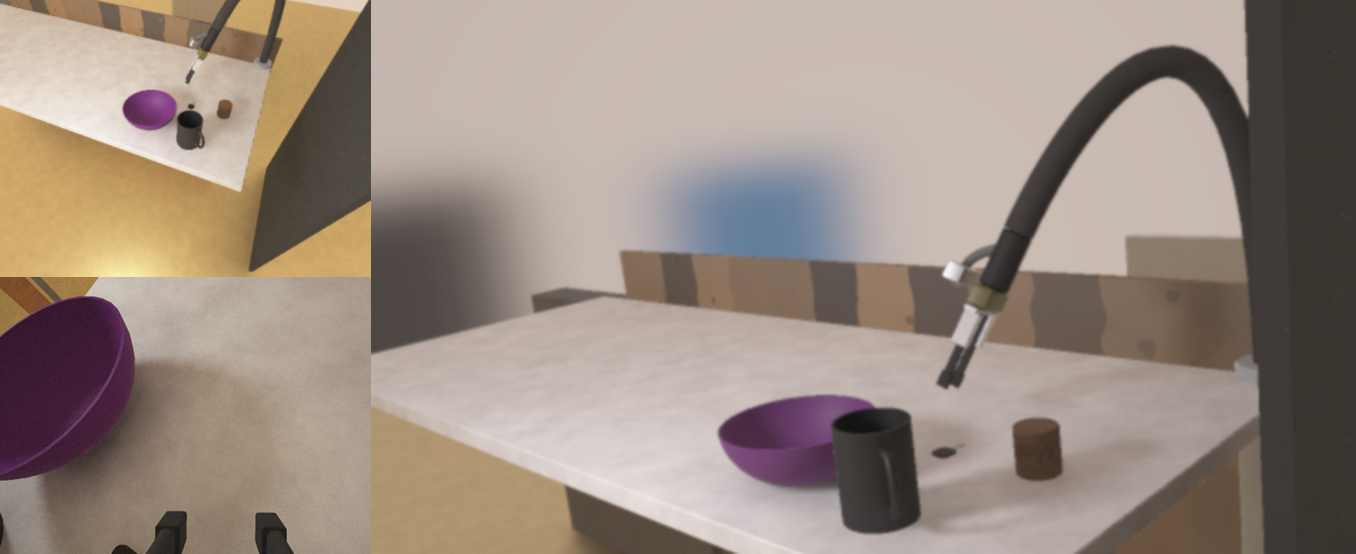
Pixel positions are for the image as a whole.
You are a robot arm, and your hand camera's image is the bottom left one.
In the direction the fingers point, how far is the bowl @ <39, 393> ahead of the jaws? Looks like 16.4 centimetres.
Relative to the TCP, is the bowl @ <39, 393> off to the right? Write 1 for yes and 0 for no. 0
